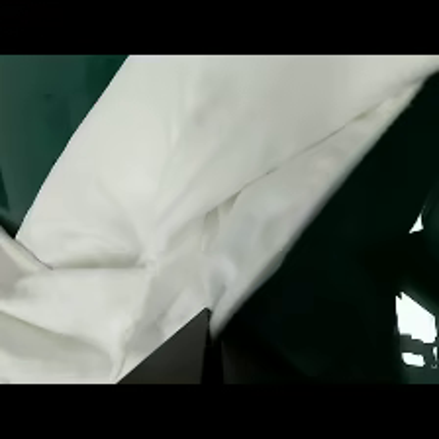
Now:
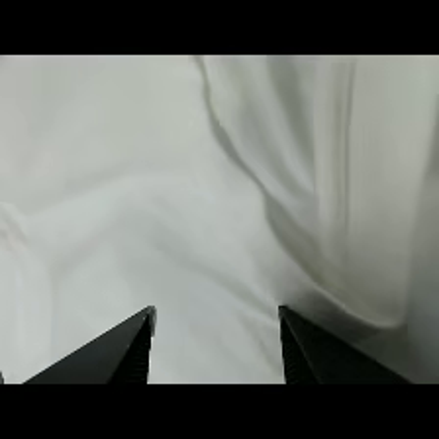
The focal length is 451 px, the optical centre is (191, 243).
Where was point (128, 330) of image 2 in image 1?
on the gripper
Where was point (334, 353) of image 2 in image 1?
on the gripper
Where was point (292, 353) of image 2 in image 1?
on the gripper
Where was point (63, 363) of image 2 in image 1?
on the gripper
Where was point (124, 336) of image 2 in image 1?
on the gripper
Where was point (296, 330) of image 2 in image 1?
on the gripper
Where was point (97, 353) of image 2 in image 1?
on the gripper
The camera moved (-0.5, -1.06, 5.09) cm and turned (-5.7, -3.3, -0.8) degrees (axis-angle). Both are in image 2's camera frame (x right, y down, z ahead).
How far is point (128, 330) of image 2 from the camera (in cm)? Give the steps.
In image 1: it moves with the camera, so can't triangulate
Depth by eye ≈ 14.0 cm
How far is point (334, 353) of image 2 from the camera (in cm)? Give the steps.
In image 1: it moves with the camera, so can't triangulate
Depth by eye ≈ 11.8 cm
